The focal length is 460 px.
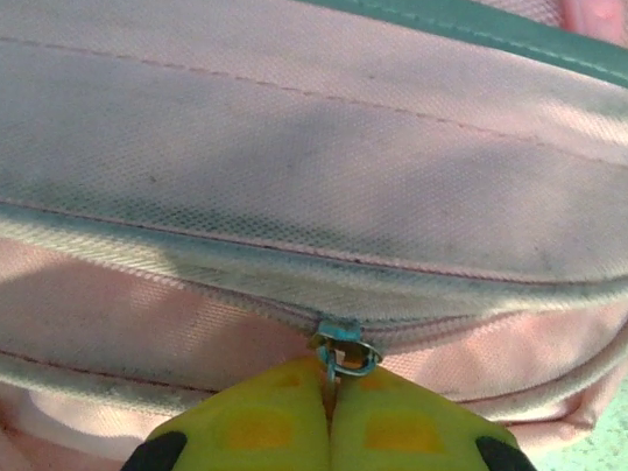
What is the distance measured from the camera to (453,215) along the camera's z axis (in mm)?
79

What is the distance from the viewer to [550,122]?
0.088 meters

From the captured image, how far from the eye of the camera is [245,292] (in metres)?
0.075

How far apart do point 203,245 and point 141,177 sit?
0.014 metres

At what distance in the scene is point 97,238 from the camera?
0.069 meters

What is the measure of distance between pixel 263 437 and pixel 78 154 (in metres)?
0.051

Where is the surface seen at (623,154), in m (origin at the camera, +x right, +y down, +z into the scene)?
(0.065, -0.017, 0.092)

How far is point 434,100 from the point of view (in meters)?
0.082

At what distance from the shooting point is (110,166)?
0.071m

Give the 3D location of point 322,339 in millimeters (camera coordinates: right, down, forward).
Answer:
(1, 18, 80)

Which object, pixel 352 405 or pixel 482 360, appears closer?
pixel 352 405

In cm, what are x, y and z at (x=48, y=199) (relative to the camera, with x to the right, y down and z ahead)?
(-4.1, -0.5, 7.0)

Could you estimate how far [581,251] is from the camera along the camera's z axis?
8.5cm

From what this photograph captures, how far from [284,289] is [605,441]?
271mm

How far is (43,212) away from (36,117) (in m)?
0.016

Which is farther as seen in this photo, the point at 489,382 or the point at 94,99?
the point at 489,382

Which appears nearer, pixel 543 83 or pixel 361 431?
pixel 361 431

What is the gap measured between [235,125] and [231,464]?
50mm

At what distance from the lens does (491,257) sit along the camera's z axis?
0.079 m

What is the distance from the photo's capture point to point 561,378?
0.109 metres

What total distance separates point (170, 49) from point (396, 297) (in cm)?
5.6
